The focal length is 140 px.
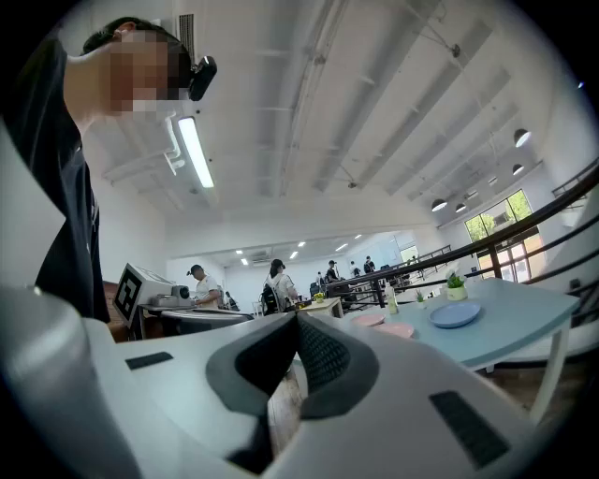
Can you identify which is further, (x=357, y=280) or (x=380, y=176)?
(x=380, y=176)

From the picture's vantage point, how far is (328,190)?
363.1 cm

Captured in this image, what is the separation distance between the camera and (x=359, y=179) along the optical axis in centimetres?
374.3

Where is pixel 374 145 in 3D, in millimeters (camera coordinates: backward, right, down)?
(-2637, 1731, -2197)

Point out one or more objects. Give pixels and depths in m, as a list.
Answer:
- long strip light (194,151): 1.275 m

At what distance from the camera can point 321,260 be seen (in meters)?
5.386

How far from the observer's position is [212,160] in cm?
203.8

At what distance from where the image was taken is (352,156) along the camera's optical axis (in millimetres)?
2866

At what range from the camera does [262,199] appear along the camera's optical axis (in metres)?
3.207

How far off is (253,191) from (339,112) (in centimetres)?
232.7

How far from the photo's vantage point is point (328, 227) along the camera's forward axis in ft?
10.911

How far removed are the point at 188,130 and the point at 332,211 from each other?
3218 mm

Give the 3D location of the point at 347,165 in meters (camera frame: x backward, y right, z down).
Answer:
(-3.089, 1.183, -1.858)

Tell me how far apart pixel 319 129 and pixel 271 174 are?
4.111 ft

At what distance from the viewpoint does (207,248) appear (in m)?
2.566

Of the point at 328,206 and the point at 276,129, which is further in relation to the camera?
the point at 328,206

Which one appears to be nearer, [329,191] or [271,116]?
[271,116]

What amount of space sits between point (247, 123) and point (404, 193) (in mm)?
5004
